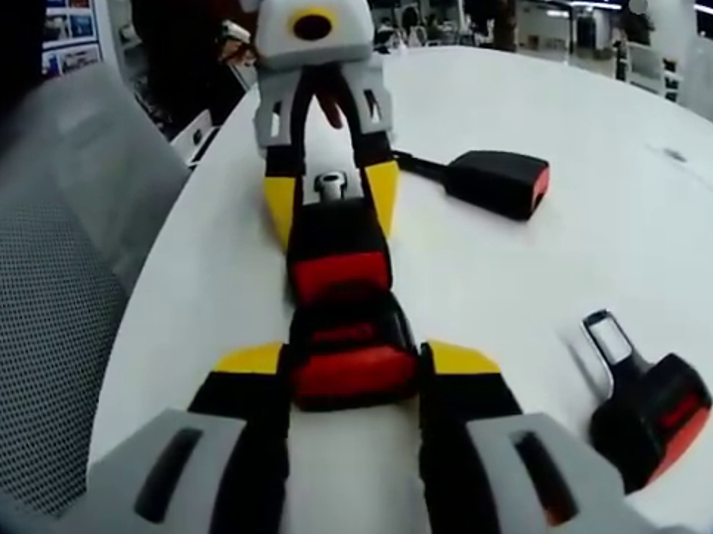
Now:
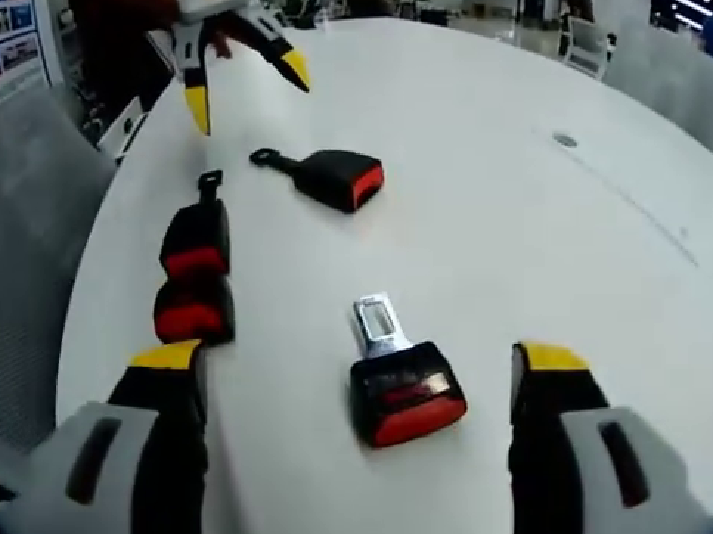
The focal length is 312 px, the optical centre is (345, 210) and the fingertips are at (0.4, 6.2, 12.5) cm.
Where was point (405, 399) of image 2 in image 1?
[678, 419]
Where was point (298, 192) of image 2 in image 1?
[451, 197]
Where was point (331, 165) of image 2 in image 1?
[493, 167]
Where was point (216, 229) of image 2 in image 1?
[368, 233]
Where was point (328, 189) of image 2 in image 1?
[495, 192]
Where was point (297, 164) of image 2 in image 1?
[443, 166]
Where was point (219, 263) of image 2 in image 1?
[384, 273]
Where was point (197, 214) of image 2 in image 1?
[333, 214]
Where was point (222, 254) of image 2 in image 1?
[385, 263]
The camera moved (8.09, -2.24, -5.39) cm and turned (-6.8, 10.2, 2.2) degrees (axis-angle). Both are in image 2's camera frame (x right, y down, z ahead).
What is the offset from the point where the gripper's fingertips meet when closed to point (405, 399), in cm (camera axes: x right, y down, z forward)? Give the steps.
Match in image 1: (678, 419)
Lens distortion: too large to triangulate
Estimated depth ≈ 11.7 cm
Right of the camera ≈ 2.6 cm
Down from the camera ≈ 8.3 cm
Offset = (right, down, depth) − fingertips = (2.6, 8.3, 11.7) − (0.4, 6.2, 12.5) = (2.2, 2.1, -0.8) cm
Is that point where the fingertips would close? no
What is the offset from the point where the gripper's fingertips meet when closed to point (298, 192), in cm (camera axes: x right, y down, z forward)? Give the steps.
Match in image 1: (451, 197)
Lens distortion: small
Corrected for the turn = (451, 197) rotated by (6.8, -10.2, -2.2) degrees = (392, 158)
Shift in x = 392 − 298 = 94 px
Pixels from centre = 392 − 345 = 47 px
Depth = (focal length × move right − pixels from centre × move ahead) / shift = (312 × 8.09 − 47 × (-5.39)) / 94 = (2524.08 − (-253.33)) / 94 = 2777.41 / 94 = 29.5 cm
Right of the camera = (x − centre x) × depth / focal length = (298 − 345) × 29.5 / 312 = -4.4 cm
Down from the camera = (y − centre y) × depth / focal length = (192 − 210) × 29.5 / 312 = -1.7 cm
Offset = (right, down, depth) − fingertips = (-4.4, -1.7, 29.5) − (0.4, 6.2, 12.5) = (-4.8, -7.9, 17.0) cm
Is that point where the fingertips would close? no
